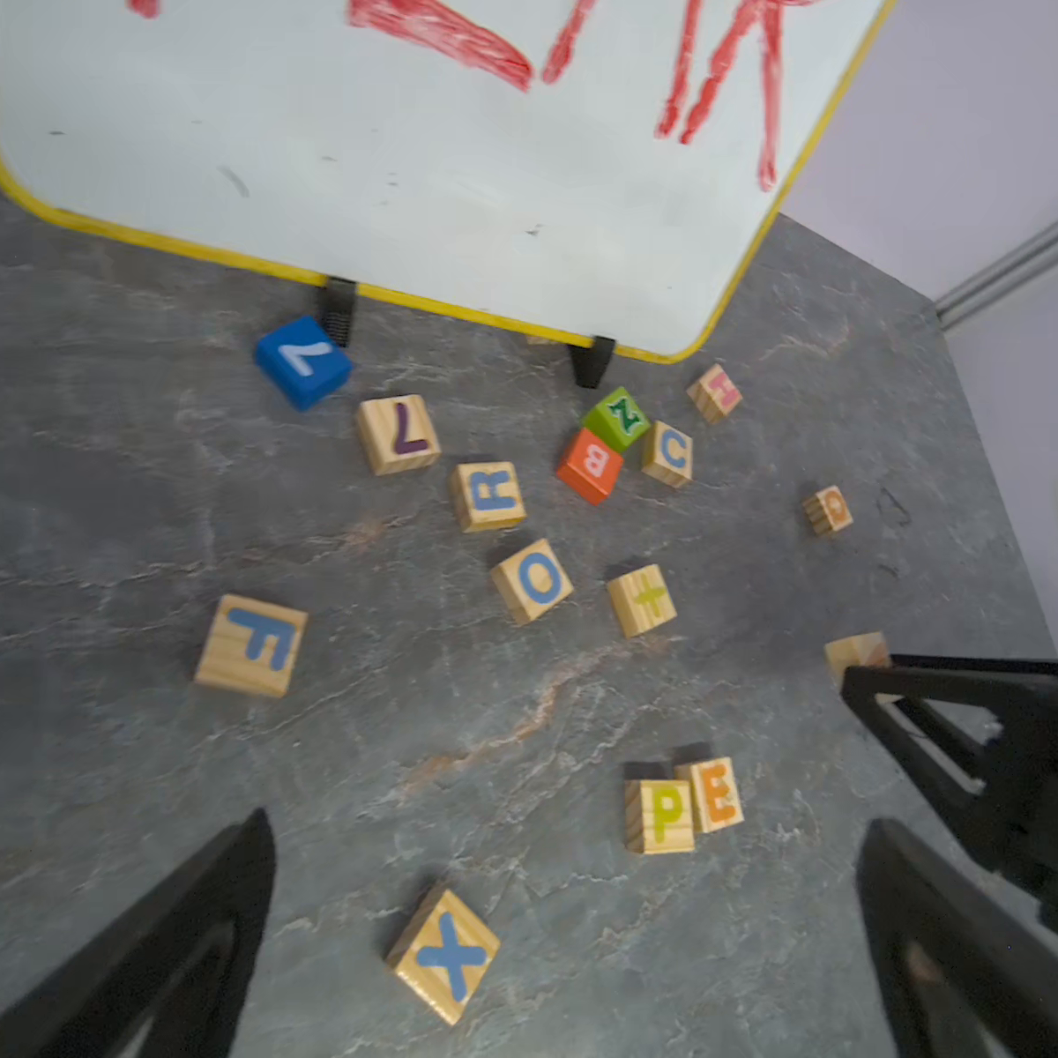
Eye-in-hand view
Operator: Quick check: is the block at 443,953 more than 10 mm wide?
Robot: yes
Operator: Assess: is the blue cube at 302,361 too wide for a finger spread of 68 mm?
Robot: no
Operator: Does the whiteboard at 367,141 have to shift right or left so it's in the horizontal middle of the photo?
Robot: right
